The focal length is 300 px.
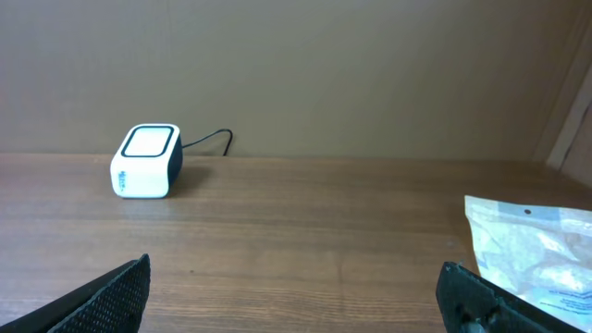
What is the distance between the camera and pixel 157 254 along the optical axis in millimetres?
363

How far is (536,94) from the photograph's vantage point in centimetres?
58.5

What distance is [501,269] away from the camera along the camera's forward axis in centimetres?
34.0

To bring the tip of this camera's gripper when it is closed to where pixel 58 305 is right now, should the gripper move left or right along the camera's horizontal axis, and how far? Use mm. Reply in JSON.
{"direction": "left", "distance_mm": 50}

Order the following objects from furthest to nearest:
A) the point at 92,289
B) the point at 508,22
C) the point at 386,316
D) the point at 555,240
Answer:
the point at 508,22
the point at 555,240
the point at 386,316
the point at 92,289

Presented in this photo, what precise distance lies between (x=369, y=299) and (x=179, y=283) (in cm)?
20.3

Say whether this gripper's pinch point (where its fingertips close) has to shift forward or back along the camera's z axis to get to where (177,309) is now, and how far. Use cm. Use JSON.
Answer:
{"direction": "forward", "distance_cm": 20.0}

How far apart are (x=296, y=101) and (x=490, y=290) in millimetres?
546

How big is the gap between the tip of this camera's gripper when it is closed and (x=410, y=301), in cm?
26.8

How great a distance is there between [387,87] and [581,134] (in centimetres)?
39.1

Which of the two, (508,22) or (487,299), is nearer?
(487,299)

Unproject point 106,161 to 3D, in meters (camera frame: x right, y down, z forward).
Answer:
(-0.372, -0.008, 0.595)

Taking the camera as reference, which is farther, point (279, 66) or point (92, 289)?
point (279, 66)

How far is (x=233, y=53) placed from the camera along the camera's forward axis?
1.820ft

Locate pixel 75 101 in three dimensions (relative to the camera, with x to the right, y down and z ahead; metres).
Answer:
(-0.437, -0.129, 0.596)

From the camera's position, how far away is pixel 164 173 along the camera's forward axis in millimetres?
468

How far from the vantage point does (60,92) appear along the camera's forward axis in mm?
589

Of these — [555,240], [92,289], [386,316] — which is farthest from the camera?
[555,240]

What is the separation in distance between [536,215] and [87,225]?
23.48 inches

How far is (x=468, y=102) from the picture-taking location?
0.592m

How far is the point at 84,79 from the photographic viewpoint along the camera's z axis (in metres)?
0.577

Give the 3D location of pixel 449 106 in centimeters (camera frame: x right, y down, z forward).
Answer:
(31.1, -11.7, 59.6)

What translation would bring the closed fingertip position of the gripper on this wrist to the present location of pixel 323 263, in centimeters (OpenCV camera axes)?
(3.6, 8.1, 26.1)

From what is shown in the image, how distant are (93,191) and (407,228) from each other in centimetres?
49.7

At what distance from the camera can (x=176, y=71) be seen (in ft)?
1.871

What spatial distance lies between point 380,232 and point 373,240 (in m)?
0.023

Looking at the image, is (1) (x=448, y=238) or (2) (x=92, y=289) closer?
(2) (x=92, y=289)
